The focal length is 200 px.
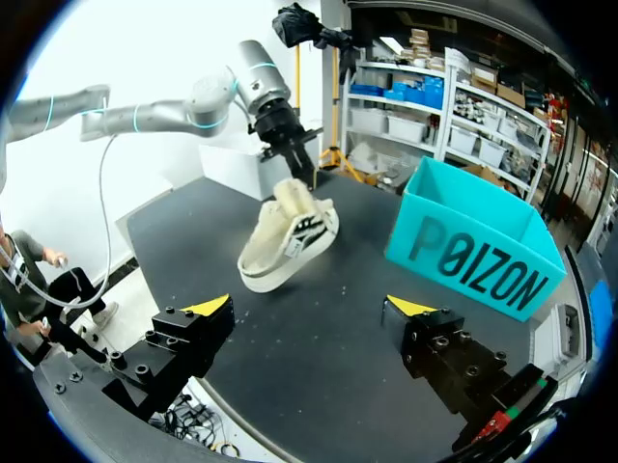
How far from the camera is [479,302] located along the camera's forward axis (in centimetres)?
28.7

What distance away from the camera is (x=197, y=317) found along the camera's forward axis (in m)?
0.068

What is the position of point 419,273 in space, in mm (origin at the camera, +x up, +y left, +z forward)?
(-89, -218, 360)

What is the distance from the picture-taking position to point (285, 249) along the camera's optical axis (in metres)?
0.336

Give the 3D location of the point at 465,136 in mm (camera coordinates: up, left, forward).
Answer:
(905, -1520, 1413)

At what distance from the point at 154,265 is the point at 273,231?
31.0 cm

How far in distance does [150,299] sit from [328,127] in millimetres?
2509

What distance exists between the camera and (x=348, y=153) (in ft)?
8.523

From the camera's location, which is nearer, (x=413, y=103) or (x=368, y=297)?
(x=368, y=297)

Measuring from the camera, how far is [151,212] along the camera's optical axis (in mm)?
559

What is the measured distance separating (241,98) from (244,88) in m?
0.024

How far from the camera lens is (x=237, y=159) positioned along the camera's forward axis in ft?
1.822

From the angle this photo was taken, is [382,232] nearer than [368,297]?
No

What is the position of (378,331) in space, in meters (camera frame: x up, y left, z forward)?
(-0.159, -0.105, 0.277)

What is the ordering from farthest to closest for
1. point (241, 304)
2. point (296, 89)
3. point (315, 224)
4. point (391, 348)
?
point (296, 89) → point (315, 224) → point (241, 304) → point (391, 348)

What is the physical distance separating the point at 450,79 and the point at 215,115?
2.135m

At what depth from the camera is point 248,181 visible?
57.5cm

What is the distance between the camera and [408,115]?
1870mm

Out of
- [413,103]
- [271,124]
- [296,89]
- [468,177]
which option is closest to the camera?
[271,124]

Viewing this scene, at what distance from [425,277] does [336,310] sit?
0.639ft

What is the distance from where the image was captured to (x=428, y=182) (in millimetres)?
514

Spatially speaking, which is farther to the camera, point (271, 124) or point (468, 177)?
point (468, 177)

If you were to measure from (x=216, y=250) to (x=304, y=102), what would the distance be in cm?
213.1
